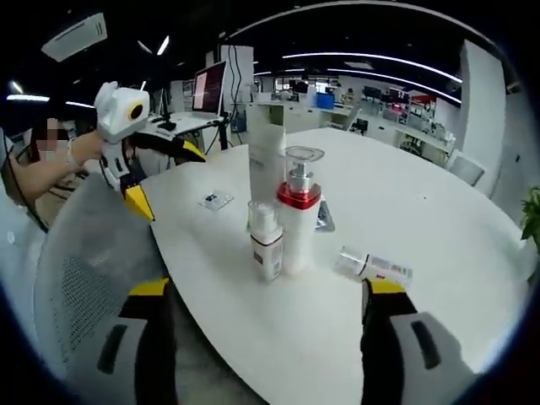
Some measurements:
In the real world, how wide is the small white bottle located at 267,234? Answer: 3.2 centimeters
